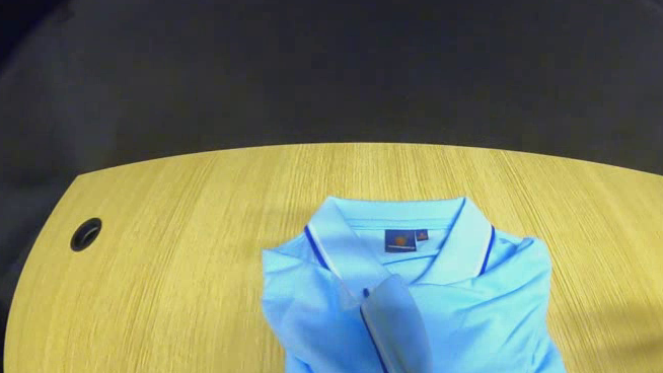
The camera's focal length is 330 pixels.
Let me know the depth of the shirt at (475, 316). 0.204 m from the camera.
Give me the depth of point (229, 58). It's about 0.321 m away.
Point (311, 239) closer than 0.4 m to the lens? Yes.
How far is point (229, 58) to the shirt at (475, 316)? Straight line: 0.372 m.
Tell me the distance from the viewpoint to point (191, 97). About 0.362 m.
What depth would a depth sensor at the camera report for point (457, 306)? About 0.215 m.
